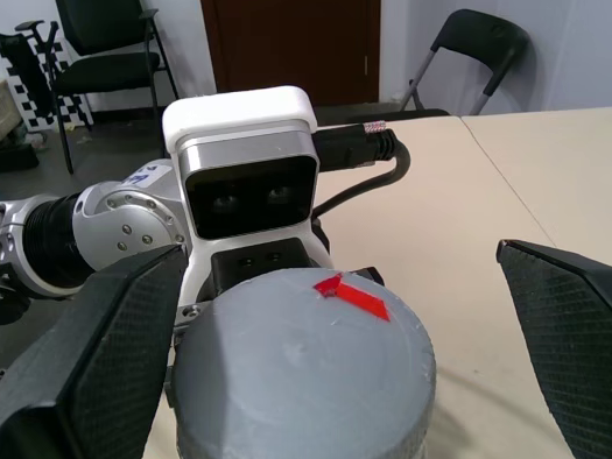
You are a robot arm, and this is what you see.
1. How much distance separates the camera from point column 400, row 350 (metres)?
Close to 0.08 m.
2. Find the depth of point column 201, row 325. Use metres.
I'd say 0.09 m.
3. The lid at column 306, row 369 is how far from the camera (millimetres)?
That's 78 mm.
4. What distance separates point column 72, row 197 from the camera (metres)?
Maybe 0.26 m.
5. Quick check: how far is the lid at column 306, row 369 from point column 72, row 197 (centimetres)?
They're about 23 cm apart.
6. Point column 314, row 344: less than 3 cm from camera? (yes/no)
No.
